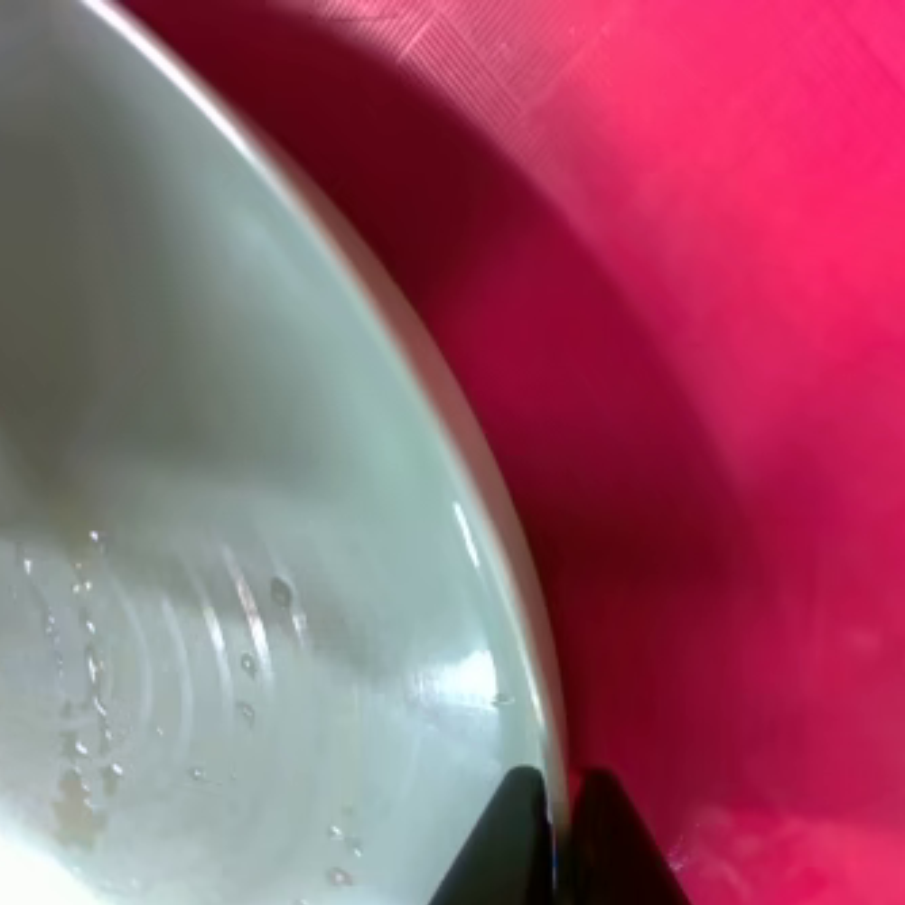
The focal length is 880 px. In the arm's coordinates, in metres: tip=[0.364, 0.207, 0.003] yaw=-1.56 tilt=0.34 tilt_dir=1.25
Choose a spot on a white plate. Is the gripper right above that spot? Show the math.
White plate: at (150, 421)
Going straight down, the gripper lands at: (586, 756)
Error right in the image ≈ -0.055 m
Error up in the image ≈ 0.037 m
Image right, in the arm's axes = (cos(yaw), sin(yaw)) = (cos(-1.56), sin(-1.56)) = (0.011, -1.000)
Image up, in the arm's axes = (-sin(yaw), cos(yaw)) = (1.000, 0.011)
Move = error right * image right + error up * image up = -0.055 * (0.011, -1.000) + 0.037 * (1.000, 0.011) = (0.036, 0.055) m
Goal = tip + move = (0.364, 0.207) + (0.036, 0.055) = (0.400, 0.262) m
Length of the move = sqrt(0.036^2 + 0.055^2) = 0.066 m
Lined up (within 0.02 m)? 0.066 >= 0.02, so no
